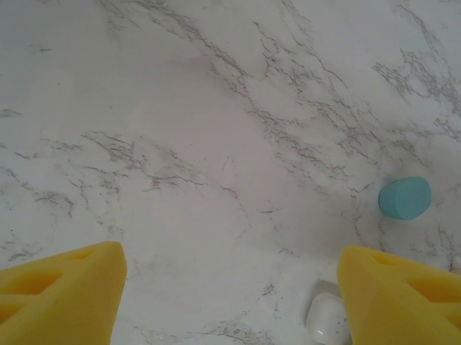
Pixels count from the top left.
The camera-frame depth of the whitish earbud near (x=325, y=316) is 26.3 cm.
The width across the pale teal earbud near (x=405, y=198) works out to 6.0 cm.
